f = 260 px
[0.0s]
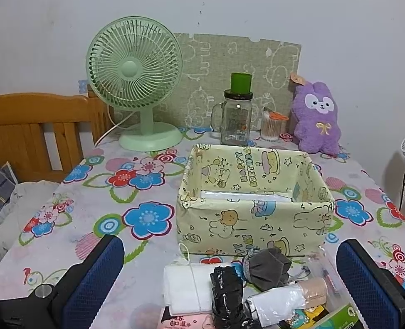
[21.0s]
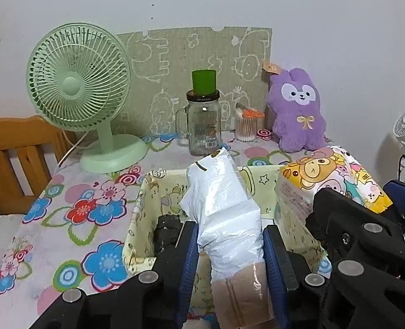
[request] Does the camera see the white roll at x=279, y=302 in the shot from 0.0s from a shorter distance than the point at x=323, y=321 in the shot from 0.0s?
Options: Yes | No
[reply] No
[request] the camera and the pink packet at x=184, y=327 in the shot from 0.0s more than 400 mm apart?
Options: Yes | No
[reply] No
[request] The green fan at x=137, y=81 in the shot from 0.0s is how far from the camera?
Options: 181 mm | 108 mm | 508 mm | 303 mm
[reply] 508 mm
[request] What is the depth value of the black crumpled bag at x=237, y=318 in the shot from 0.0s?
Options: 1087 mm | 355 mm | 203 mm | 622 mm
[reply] 203 mm
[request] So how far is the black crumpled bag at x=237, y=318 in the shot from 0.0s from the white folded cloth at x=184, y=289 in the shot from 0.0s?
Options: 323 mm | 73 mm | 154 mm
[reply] 73 mm
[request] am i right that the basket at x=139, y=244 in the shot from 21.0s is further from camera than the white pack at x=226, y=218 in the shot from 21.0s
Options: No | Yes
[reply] Yes
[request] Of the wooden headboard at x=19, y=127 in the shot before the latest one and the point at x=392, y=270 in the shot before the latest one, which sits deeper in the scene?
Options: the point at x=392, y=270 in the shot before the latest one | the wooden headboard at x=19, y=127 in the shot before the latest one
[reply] the wooden headboard at x=19, y=127 in the shot before the latest one
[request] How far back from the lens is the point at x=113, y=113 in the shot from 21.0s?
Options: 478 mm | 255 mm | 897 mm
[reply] 478 mm
